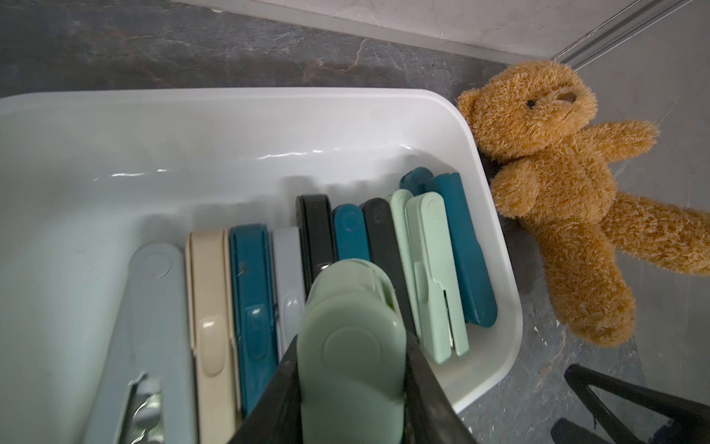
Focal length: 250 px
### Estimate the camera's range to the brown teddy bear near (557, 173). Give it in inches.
~11.3 inches.

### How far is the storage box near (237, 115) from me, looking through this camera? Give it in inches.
~7.1 inches.

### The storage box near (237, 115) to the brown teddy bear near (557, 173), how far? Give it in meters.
~0.336 meters.

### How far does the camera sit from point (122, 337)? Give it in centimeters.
~15.6 centimeters.

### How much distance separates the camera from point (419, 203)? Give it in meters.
~0.225 meters.

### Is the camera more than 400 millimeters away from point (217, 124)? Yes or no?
No.

